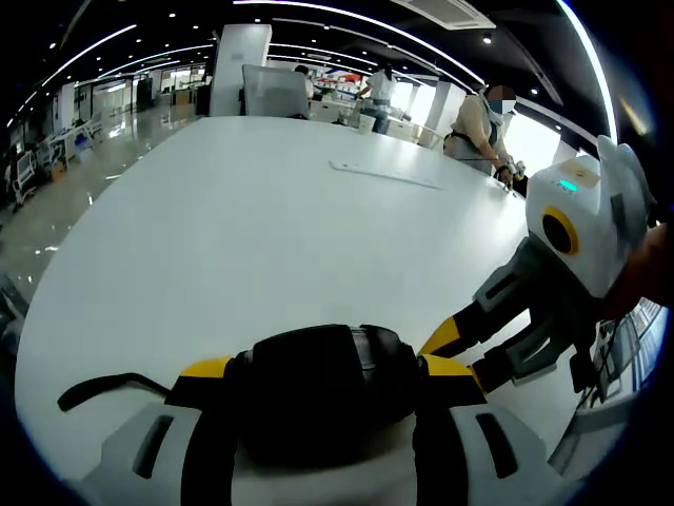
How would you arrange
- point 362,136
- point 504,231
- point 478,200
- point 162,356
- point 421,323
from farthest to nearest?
point 362,136
point 478,200
point 504,231
point 421,323
point 162,356

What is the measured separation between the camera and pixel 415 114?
4.907 m

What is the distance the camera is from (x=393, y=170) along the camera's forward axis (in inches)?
21.18

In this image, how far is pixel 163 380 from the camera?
0.346 feet

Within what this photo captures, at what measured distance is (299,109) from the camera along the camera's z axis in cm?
104.1

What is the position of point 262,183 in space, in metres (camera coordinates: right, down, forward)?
(-0.112, -0.116, 0.331)

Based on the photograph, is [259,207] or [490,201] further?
[490,201]

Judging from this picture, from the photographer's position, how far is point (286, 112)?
3.255 feet

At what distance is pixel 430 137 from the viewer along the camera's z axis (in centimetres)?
429.9

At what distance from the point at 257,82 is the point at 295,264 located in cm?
107.4

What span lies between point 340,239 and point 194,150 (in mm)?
427

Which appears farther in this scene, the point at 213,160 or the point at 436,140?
the point at 436,140

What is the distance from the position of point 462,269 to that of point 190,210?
0.385 metres

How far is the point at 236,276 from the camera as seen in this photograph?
19.2cm

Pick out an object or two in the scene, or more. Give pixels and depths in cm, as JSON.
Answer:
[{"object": "tape measure", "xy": [321, 412], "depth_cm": 6.4}]

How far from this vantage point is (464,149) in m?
1.153

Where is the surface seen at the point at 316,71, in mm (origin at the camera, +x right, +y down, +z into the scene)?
(-411, -4686, 4180)

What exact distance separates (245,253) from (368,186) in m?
0.285
